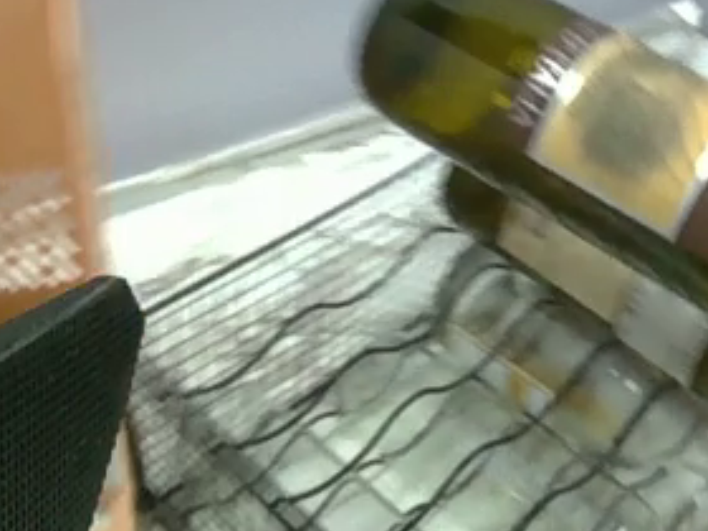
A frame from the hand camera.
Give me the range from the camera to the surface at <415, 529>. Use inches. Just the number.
24.5
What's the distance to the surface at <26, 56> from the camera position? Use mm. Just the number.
558
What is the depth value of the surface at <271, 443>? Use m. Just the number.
0.662
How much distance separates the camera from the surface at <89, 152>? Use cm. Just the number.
58.1
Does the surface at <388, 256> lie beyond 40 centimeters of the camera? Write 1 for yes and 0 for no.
1
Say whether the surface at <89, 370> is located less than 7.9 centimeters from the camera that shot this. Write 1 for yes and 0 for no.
0
